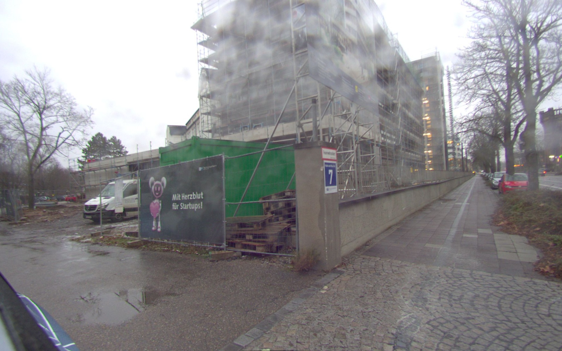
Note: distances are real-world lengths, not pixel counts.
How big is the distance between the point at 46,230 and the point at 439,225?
16327 mm

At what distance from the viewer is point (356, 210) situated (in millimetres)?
5735

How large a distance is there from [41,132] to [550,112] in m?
33.2

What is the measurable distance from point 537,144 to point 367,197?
1034 centimetres

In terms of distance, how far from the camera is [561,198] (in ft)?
25.9

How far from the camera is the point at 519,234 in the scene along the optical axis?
21.8 feet

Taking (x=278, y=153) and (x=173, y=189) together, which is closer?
(x=173, y=189)

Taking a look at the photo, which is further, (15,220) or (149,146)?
(149,146)

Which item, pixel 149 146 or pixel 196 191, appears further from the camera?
pixel 149 146

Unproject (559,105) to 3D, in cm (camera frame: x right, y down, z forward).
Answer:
(1044, -248, 1079)

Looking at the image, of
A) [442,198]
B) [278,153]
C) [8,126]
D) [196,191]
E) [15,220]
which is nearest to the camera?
[196,191]

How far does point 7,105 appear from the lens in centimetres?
2276

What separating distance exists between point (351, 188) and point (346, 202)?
0.80 m

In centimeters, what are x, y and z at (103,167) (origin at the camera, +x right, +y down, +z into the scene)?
(-2350, -99, 3962)

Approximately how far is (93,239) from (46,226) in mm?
8184

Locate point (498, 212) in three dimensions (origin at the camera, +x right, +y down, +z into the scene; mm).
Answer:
(7634, 1270, 10033)

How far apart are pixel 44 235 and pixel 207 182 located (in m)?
9.98

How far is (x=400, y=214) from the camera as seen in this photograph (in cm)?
867

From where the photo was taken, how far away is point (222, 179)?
18.9 feet

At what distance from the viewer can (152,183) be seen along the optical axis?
7526 mm

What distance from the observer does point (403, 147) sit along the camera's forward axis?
46186 millimetres

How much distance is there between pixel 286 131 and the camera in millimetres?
22729

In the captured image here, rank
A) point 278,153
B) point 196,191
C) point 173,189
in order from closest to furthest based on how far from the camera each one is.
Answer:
point 196,191, point 173,189, point 278,153
